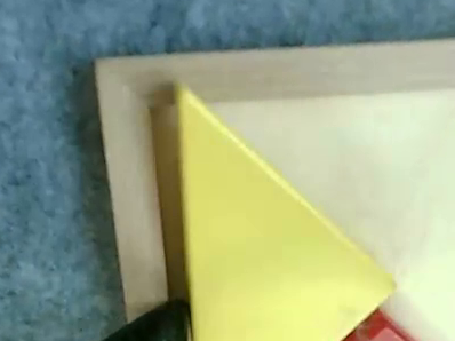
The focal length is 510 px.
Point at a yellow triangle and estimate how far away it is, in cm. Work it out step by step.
Pixel: (281, 286)
Edge pixels: (187, 276), (374, 263)
Apparent span = sqrt((374 - 187)**2 + (276 - 263)**2) = 187 px
True span ~ 4.2 cm
Depth = focal length * true span / apparent span = 510 * 4.2 / 187 = 11.5 cm
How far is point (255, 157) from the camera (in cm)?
10.3
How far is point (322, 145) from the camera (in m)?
0.11
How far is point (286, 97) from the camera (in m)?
0.10
